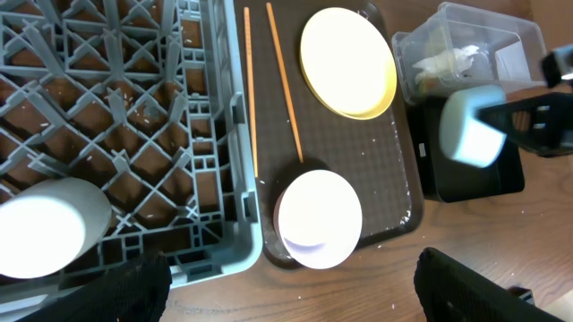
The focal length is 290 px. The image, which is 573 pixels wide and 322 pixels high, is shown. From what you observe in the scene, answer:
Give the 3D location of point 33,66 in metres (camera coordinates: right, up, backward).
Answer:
(-0.255, 0.095, -0.287)

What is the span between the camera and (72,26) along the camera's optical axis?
0.302m

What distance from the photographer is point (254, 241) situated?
26.8 cm

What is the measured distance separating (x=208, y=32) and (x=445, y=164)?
0.464 m

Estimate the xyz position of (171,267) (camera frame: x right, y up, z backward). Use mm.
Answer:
(-106, -96, -261)

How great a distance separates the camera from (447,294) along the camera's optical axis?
7.7 cm

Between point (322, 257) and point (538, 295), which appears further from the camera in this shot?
point (538, 295)

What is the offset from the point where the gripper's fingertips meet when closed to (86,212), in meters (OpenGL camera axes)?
(-0.153, -0.005, -0.124)

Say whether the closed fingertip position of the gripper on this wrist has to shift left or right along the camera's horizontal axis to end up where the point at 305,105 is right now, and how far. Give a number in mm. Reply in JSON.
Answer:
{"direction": "right", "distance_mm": 26}

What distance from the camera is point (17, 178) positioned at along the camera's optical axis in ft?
0.892

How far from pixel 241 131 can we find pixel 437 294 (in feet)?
0.737

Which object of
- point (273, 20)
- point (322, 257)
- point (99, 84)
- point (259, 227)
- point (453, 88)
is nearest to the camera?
point (259, 227)

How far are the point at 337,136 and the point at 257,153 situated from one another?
0.133 meters

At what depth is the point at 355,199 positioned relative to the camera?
38.3cm

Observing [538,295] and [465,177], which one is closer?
[465,177]

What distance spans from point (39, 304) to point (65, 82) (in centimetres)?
21.1

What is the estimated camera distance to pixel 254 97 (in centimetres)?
39.4

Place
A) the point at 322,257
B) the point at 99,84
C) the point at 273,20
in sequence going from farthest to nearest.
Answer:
the point at 273,20 > the point at 322,257 > the point at 99,84

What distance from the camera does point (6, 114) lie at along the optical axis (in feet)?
0.905

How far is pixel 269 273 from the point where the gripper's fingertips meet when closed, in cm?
29.7

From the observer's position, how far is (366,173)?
45.7 cm

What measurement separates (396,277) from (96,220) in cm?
41.7

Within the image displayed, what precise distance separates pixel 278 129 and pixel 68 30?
10.06 inches

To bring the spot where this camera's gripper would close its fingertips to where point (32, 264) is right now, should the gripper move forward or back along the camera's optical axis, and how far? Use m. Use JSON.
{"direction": "forward", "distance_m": 0.098}

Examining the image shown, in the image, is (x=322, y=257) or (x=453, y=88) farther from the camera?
(x=453, y=88)

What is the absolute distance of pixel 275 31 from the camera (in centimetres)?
42.2

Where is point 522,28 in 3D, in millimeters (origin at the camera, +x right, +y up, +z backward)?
(482, 275, -594)
